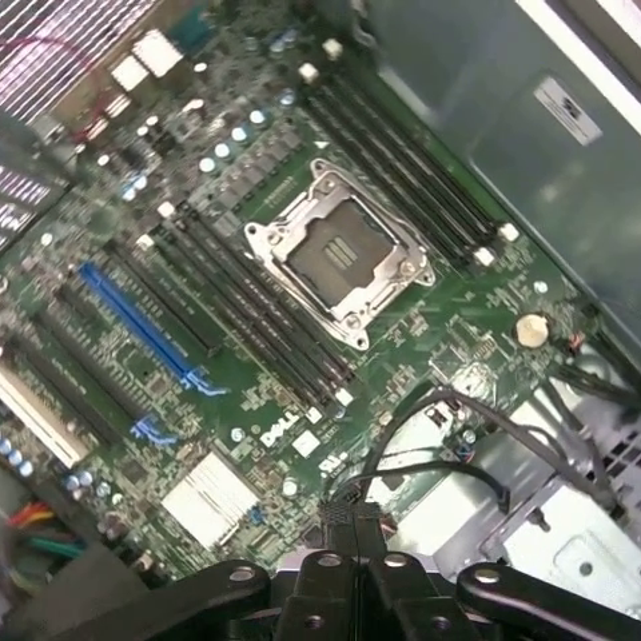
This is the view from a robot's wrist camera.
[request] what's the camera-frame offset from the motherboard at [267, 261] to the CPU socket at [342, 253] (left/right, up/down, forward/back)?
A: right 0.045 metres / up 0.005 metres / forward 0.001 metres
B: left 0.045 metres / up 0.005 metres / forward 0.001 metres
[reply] A
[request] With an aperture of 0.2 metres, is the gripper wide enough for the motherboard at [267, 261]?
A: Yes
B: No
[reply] B
